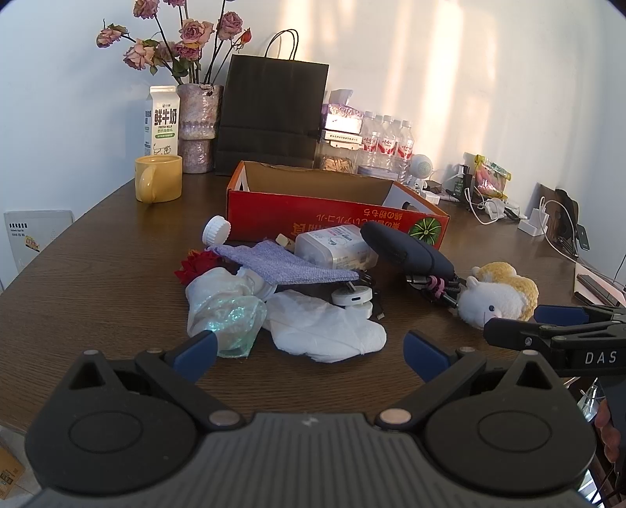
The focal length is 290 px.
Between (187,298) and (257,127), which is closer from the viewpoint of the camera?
(187,298)

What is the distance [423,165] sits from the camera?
848 millimetres

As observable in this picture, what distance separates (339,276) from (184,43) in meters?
0.609

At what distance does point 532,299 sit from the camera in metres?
0.269

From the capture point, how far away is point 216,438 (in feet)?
0.166

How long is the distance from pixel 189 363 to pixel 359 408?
135 millimetres

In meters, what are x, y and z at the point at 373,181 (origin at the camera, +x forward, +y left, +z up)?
(0.599, -0.130, 0.171)

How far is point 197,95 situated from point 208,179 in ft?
0.724

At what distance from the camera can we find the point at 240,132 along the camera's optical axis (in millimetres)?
676

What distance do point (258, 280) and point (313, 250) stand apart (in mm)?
99

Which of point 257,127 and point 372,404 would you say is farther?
point 257,127

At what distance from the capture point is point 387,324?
280mm

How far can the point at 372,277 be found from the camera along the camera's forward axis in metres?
0.356

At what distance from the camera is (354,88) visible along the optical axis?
2.504ft

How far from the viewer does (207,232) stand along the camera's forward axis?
339 millimetres

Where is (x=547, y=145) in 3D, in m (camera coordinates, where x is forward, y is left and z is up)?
(0.941, -1.087, 0.532)

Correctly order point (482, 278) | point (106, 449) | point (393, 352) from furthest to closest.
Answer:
point (482, 278), point (393, 352), point (106, 449)

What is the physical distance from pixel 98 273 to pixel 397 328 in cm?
33.2

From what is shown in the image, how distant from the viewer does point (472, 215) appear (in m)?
0.791

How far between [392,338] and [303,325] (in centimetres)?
8.6

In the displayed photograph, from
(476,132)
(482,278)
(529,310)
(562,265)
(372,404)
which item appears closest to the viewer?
(372,404)

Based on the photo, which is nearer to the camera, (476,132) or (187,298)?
(187,298)

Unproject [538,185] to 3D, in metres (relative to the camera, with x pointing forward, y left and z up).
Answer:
(1.030, -1.059, 0.357)
